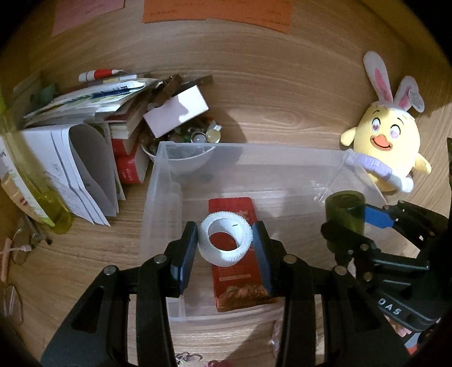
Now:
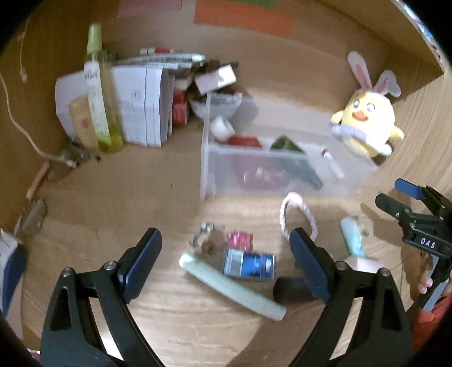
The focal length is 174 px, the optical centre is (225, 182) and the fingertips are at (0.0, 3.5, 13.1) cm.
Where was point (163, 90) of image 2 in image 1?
[84, 155]
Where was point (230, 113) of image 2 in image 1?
[201, 163]
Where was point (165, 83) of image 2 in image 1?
[88, 141]
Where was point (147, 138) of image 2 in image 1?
[91, 215]
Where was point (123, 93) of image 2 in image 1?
[44, 161]
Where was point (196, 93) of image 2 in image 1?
[150, 136]
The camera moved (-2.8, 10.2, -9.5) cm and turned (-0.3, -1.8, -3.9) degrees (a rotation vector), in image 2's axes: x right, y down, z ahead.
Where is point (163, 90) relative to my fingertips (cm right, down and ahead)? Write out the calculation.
In image 1: (84, 155)
Lens distortion: too large to triangulate
Depth ≈ 21.8 cm
Right of the camera ≈ -9.2 cm
Down from the camera ≈ -13.5 cm
From the fingertips = (right, down, depth) − fingertips = (-9.2, -13.5, 21.8) − (0.0, 3.5, 13.1) = (-9.2, -17.0, 8.7) cm
If I closed now, would that point be between the fingertips? no
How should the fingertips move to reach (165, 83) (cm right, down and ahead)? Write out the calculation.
In image 1: (88, 141)
Lens distortion: too large to triangulate
Depth ≈ 21.7 cm
Right of the camera ≈ -8.9 cm
Down from the camera ≈ -14.7 cm
From the fingertips = (right, down, depth) − fingertips = (-8.9, -14.7, 21.7) − (0.0, 3.5, 13.1) = (-8.9, -18.2, 8.6) cm
If I closed now, would that point be between the fingertips? no
